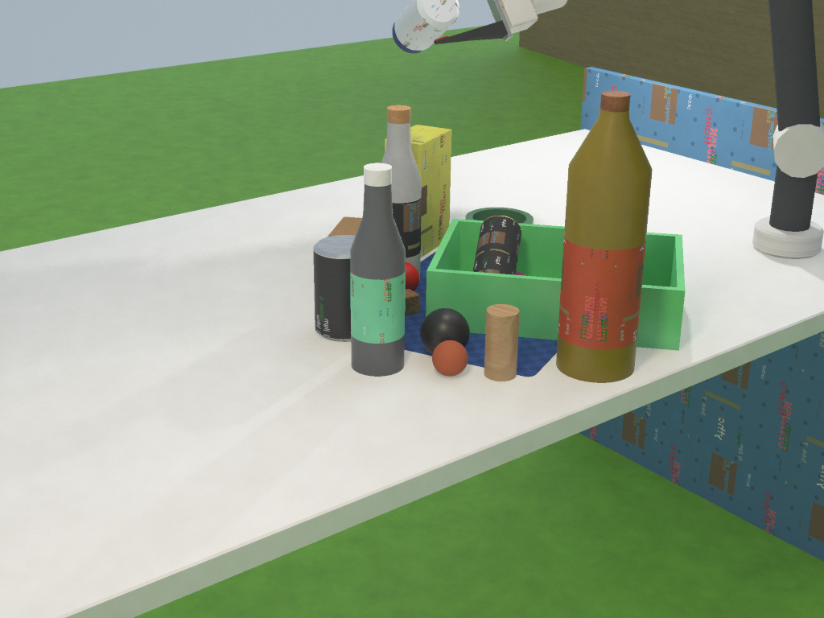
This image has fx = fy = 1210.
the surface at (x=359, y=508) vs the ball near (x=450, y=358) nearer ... the surface at (x=359, y=508)
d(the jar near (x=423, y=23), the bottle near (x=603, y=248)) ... 58 cm
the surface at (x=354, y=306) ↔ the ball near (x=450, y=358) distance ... 12 cm
